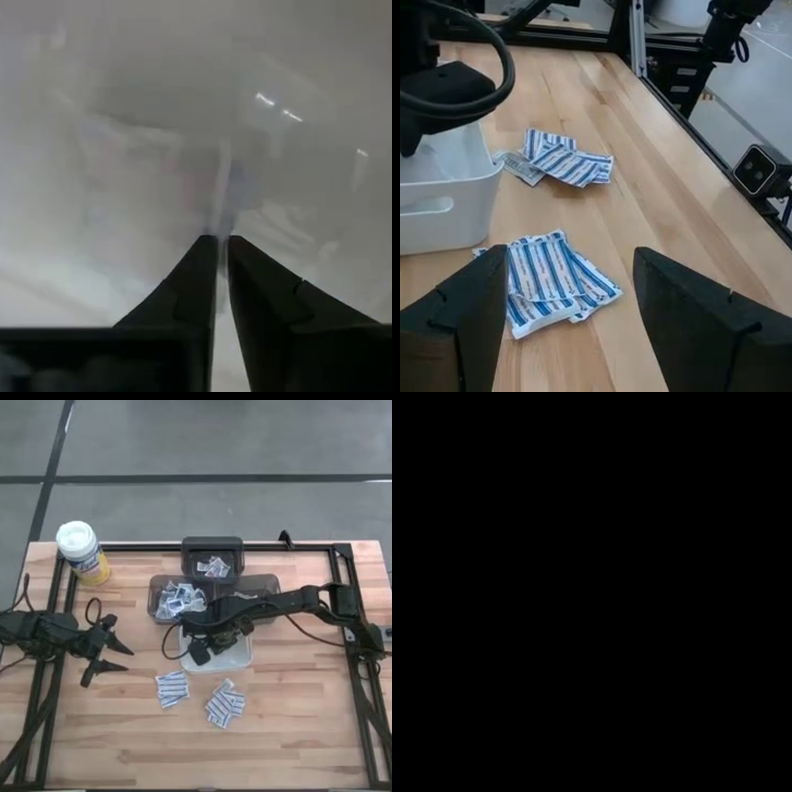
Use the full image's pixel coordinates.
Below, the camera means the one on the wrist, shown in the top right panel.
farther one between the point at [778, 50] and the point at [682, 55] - the point at [778, 50]
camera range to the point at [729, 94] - 305 cm
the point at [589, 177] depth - 38 cm
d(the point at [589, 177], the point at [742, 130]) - 251 cm
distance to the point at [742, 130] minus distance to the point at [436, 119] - 242 cm
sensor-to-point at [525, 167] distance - 38 cm
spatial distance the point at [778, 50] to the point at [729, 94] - 137 cm
